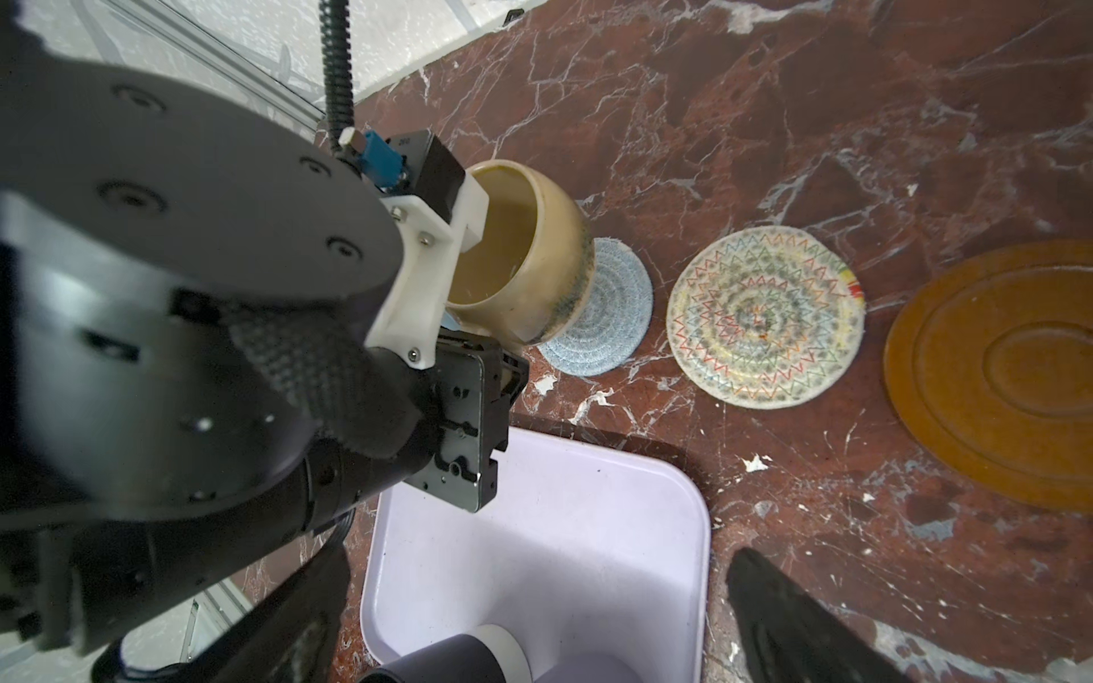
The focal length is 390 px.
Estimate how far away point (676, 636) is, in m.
0.235
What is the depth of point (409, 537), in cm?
37.6
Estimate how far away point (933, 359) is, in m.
0.189
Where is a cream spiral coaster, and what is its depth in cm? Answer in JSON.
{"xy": [768, 300], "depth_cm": 23.6}
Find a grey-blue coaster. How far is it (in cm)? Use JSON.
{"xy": [594, 347], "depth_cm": 29.6}
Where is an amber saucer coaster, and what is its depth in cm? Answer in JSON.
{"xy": [988, 349], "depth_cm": 17.9}
